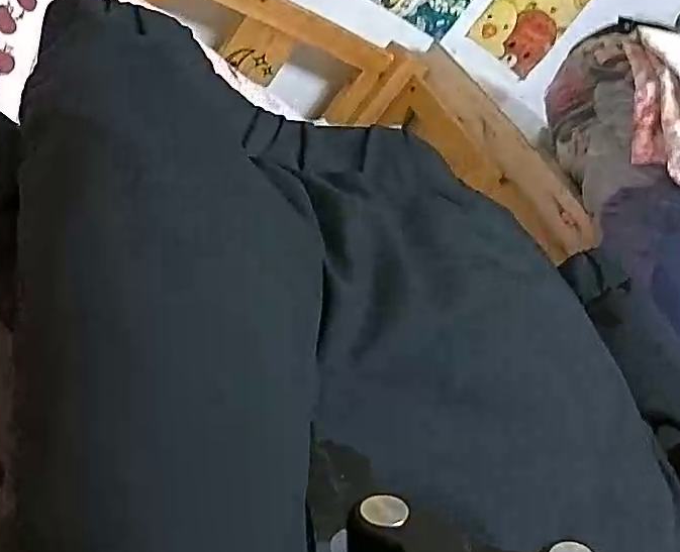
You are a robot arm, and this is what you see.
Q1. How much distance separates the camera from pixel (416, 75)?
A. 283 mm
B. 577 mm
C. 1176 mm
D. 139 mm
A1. C

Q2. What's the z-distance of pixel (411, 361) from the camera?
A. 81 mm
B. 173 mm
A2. B

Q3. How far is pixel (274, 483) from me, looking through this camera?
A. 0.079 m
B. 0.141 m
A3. A

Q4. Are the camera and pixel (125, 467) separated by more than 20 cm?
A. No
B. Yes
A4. A

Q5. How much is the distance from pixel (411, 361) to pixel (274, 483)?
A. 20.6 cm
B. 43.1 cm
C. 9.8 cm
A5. C

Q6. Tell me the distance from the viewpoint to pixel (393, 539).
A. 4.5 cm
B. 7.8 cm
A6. B

